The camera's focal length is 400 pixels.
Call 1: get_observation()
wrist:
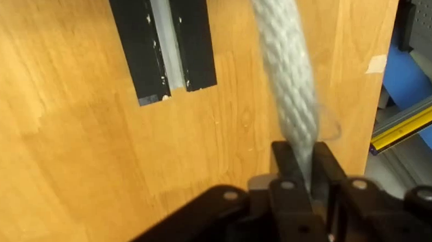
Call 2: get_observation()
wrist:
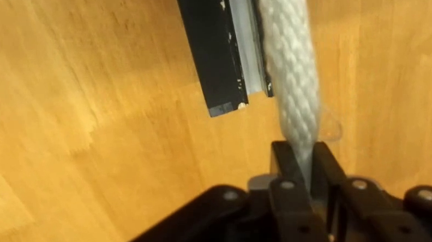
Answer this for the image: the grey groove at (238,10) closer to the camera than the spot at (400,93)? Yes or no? yes
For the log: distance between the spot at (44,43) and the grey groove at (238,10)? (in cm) approximately 13.5 cm
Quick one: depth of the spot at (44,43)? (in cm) approximately 27.2 cm
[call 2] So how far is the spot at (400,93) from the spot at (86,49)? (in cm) approximately 27.5 cm
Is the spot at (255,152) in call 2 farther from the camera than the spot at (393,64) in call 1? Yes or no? no
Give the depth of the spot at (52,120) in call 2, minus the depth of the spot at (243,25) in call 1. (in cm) -7.6 cm
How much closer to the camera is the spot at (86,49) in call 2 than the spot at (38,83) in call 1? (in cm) 7.7 cm
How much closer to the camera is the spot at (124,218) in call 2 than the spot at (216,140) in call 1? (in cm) 7.9 cm
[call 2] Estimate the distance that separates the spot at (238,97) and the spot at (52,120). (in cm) approximately 14.5 cm
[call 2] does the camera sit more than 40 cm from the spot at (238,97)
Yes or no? no
